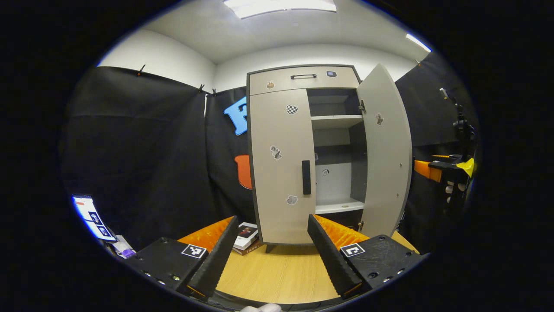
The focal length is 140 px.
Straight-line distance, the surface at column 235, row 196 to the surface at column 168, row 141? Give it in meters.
0.722
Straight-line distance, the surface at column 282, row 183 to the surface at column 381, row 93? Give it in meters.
0.517
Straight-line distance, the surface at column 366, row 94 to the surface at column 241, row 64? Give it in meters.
1.648
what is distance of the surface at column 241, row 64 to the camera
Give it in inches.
53.3
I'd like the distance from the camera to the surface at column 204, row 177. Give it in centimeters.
103.4
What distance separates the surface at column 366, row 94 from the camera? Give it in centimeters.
38.9
